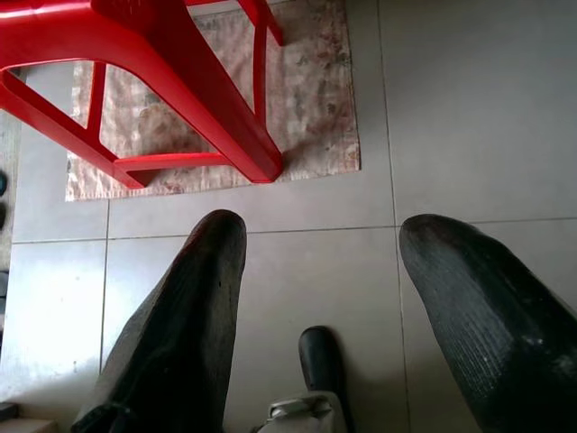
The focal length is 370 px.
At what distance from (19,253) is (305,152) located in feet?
2.149

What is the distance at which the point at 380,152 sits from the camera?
68.4 cm

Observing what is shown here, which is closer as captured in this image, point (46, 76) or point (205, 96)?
point (205, 96)

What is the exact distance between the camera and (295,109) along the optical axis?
72.0 cm

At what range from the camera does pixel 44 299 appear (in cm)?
77.1

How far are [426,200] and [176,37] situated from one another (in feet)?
1.617

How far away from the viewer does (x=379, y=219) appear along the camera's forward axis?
0.670 m

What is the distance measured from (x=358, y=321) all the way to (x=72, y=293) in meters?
0.584

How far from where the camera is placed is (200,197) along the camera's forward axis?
28.82 inches

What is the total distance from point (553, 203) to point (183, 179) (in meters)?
0.681

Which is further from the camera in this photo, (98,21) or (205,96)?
(205,96)

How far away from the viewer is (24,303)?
0.779 metres

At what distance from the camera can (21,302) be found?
78.0 centimetres

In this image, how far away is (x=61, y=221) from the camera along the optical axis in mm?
784

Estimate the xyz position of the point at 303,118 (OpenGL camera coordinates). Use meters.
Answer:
(0.027, 0.189, -0.715)

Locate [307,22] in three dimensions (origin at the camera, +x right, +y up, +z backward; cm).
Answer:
(3.7, 39.4, -74.1)

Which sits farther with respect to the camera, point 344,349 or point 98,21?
point 344,349
